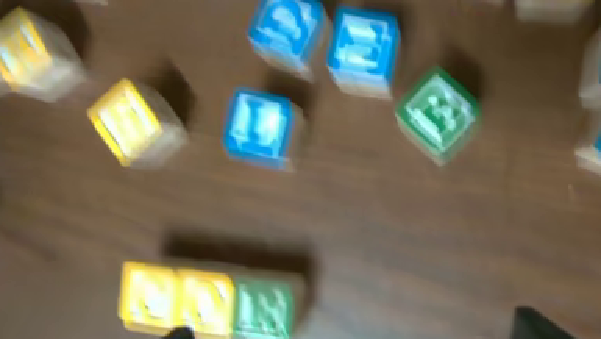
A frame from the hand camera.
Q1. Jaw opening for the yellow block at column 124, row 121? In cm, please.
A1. around 2.9 centimeters

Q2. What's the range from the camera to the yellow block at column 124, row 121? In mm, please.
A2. around 265 millimeters

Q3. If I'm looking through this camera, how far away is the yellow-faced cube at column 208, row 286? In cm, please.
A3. around 25.4 centimeters

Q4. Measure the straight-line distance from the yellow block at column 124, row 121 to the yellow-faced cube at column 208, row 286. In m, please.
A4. around 0.097 meters

